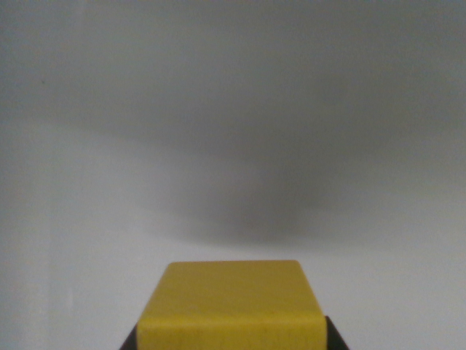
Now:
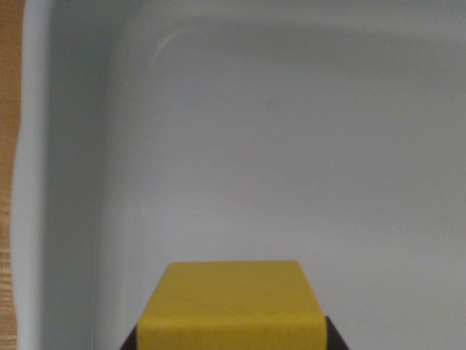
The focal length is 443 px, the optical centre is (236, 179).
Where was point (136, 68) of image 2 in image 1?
[46, 15]
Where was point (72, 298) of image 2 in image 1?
out of view
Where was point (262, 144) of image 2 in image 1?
[307, 173]
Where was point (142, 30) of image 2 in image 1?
out of view
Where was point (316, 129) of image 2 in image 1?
[418, 142]
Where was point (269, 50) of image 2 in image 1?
out of view
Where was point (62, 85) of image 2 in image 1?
out of view
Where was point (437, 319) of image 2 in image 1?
out of view
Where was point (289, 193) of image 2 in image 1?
[360, 270]
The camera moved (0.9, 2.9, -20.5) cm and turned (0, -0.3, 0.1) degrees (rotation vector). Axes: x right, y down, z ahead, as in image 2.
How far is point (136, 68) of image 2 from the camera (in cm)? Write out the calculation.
Match in image 1: (46, 15)
Lens distortion: small
Corrected for the turn = (46, 15) rotated by (0, 0.3, -0.1) degrees = (48, 16)
Shift in x = 48 − 136 = -88 px
Pixels from centre = 48 − 236 = -188 px
Depth = (focal length × move right − pixels from centre × move ahead) / shift = (443 × 0.9 − (-188) × (-20.5)) / (-88) = (398.7 − 3854) / (-88) = -3455.3 / (-88) = 39.3 cm
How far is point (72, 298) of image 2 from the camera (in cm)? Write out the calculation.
Match in image 1: out of view, so can't triangulate
Depth ≈ 36.3 cm
